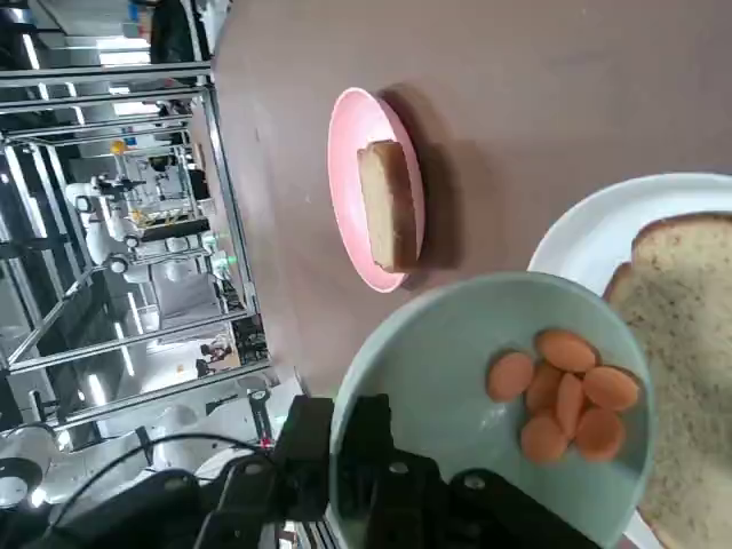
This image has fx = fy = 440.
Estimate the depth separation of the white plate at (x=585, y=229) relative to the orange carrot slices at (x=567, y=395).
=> 1.8 in
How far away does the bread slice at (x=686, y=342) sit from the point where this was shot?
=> 6.8 in
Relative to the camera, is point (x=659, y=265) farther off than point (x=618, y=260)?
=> no
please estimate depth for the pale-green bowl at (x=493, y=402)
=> 7.3 in
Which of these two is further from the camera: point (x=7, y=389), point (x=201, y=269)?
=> point (x=7, y=389)
